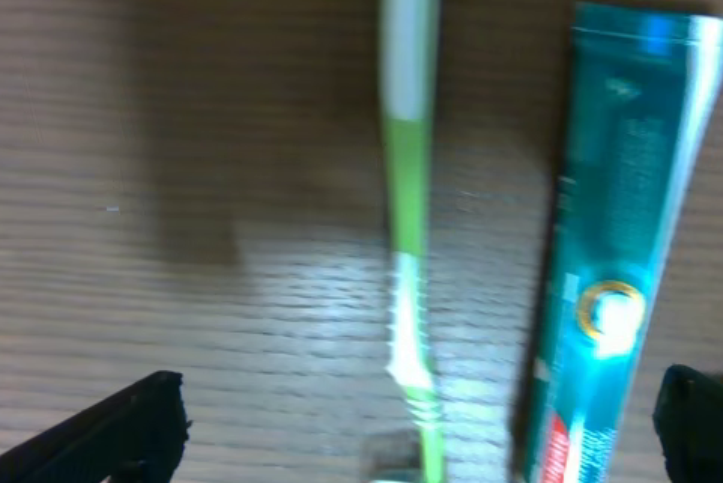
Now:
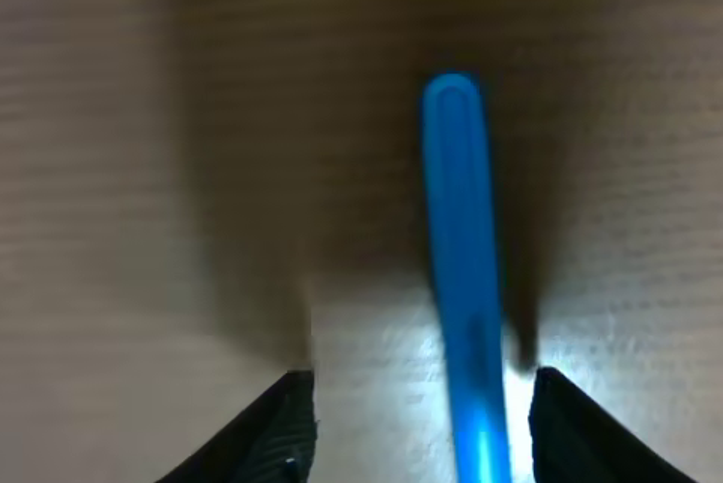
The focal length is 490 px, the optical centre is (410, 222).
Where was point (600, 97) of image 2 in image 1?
out of view
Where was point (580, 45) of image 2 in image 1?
out of view
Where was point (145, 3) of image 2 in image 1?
out of view
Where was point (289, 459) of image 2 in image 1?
on the gripper
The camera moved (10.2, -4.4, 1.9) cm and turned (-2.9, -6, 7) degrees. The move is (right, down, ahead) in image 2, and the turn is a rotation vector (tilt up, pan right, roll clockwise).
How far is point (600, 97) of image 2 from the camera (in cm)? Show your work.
Match in image 1: out of view, so can't triangulate
Depth by eye: about 8.3 cm
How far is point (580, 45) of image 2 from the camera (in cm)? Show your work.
Match in image 1: out of view, so can't triangulate
Depth by eye: about 8.0 cm
